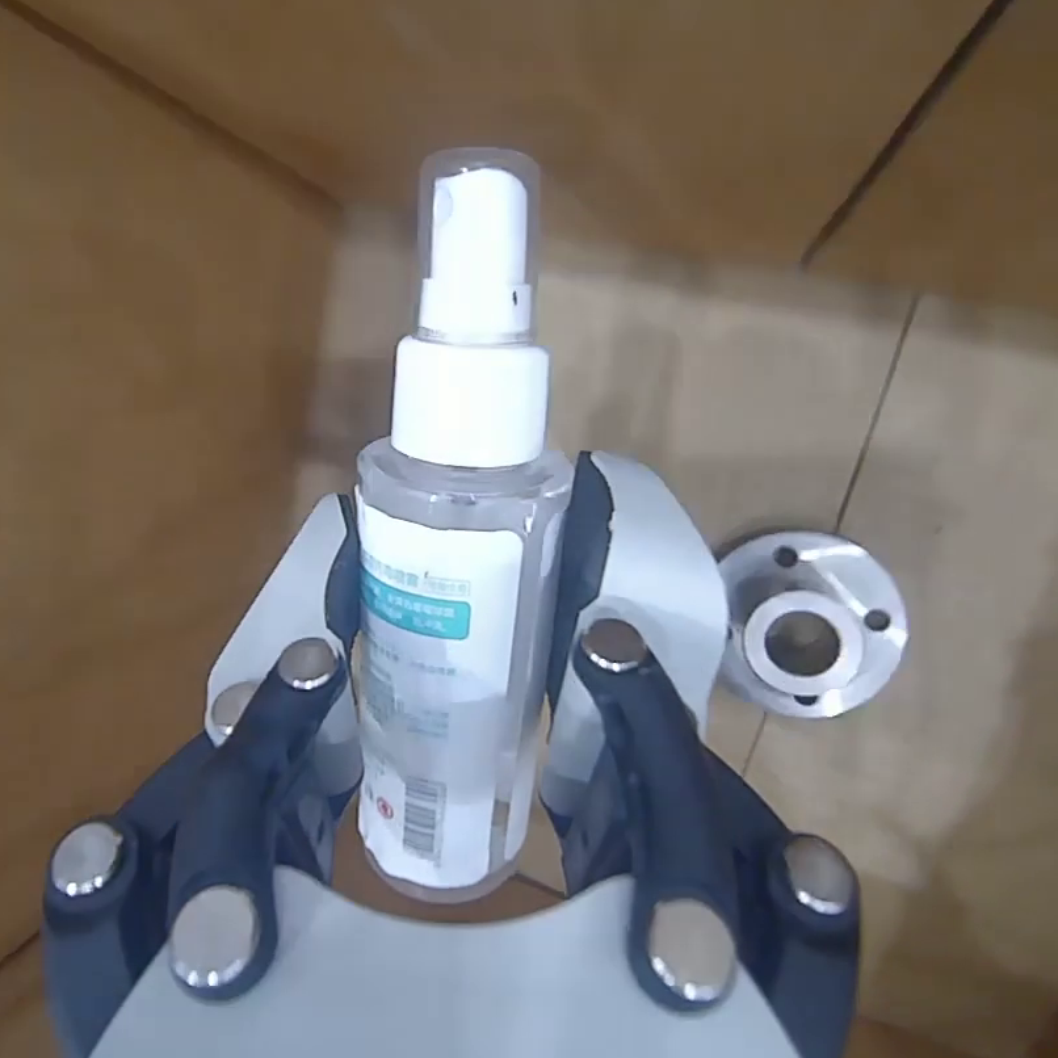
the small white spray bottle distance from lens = 10 centimetres
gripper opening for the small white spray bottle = 3 centimetres
